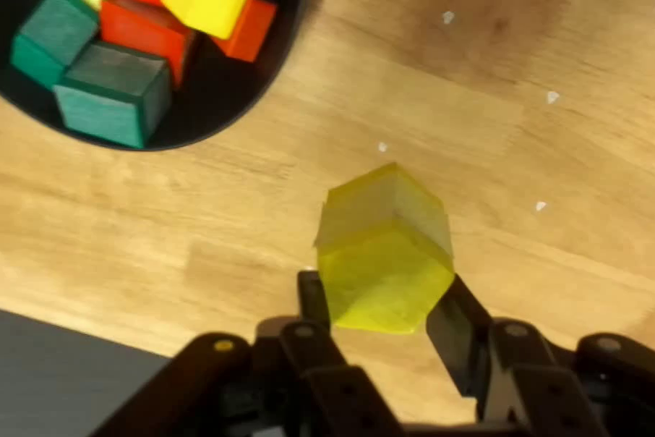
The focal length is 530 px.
In terms of distance to the camera, between the small yellow block near <385, 268> and the green block near <112, 89> the larger belongs to the green block.
A grasp on the green block near <112, 89> requires a jaw opening of about 48 millimetres.
The black bowl appears at a camera distance of 264 millimetres.
